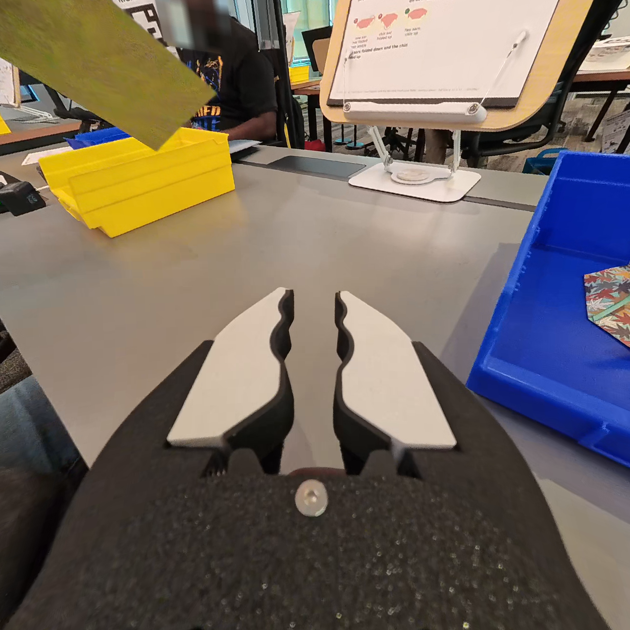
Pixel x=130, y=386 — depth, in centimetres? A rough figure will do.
24
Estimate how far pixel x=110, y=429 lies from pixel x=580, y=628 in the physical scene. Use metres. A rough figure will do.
0.27
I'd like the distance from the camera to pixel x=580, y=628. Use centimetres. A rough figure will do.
4
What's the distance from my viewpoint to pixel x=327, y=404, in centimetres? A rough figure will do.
21
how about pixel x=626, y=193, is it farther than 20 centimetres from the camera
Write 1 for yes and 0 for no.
1
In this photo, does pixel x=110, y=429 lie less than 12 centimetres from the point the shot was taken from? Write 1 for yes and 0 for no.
0
